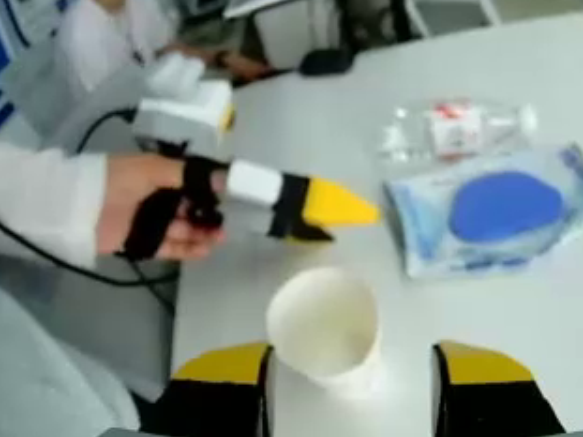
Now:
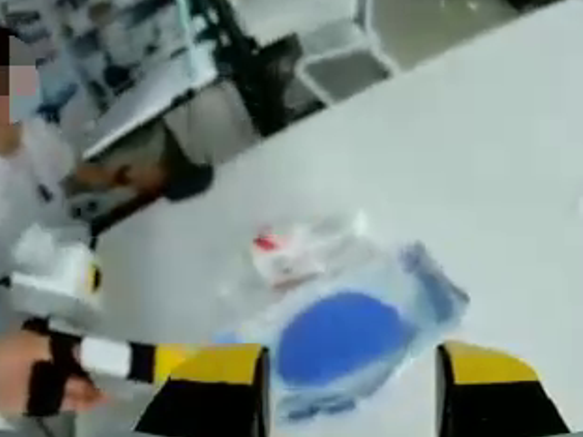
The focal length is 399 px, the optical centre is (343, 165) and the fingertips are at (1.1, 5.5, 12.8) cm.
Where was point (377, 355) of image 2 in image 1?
[542, 226]
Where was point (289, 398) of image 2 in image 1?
[463, 250]
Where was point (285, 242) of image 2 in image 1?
[464, 115]
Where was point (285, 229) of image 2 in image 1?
[463, 105]
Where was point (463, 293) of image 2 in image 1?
out of view
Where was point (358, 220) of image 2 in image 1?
[527, 113]
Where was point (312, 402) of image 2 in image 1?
[486, 255]
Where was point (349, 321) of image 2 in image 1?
[515, 195]
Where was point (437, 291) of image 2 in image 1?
out of view
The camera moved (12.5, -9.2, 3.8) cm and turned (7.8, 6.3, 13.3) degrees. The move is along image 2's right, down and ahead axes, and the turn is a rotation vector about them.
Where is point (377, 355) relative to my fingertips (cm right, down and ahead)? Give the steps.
In image 1: (542, 226)
Lens distortion: too large to triangulate
Depth by eye ~ 28.3 cm
Right of the camera ~ 2.6 cm
Down from the camera ~ 14.8 cm
From the fingertips = (right, down, depth) - fingertips = (2.6, 14.8, 28.3) - (1.1, 5.5, 12.8) = (1.5, 9.3, 15.5) cm
Between the fingers? no
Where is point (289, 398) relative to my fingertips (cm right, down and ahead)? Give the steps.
In image 1: (463, 250)
Lens distortion: too large to triangulate
Depth by eye ~ 27.4 cm
Right of the camera ~ -4.3 cm
Down from the camera ~ 18.5 cm
From the fingertips = (right, down, depth) - fingertips = (-4.3, 18.5, 27.4) - (1.1, 5.5, 12.8) = (-5.4, 13.0, 14.6) cm
Between the fingers? no
